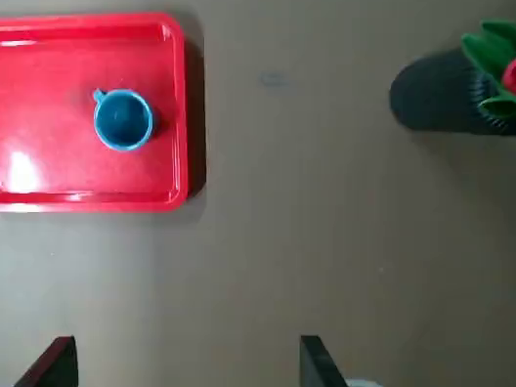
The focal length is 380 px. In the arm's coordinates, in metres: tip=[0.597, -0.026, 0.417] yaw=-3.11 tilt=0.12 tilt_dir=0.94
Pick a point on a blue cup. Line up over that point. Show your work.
Blue cup: pixel (123, 114)
Spot straight below the gripper: (227, 186)
Error right in the image ≈ -0.146 m
Error up in the image ≈ 0.105 m
Image right, in the arm's axes = (cos(yaw), sin(yaw)) = (cos(-3.11), sin(-3.11)) = (-1.000, -0.032)
Image up, in the arm's axes = (-sin(yaw), cos(yaw)) = (0.032, -1.000)
Move = error right * image right + error up * image up = -0.146 * (-1.000, -0.032) + 0.105 * (0.032, -1.000) = (0.149, -0.100) m
Target = tip + move = (0.597, -0.026) + (0.149, -0.100) = (0.746, -0.126) m
Length of the move = sqrt(0.149^2 + (-0.100)^2) = 0.179 m
Lined up to begin with (within 0.02 m)? 0.179 >= 0.02, so no
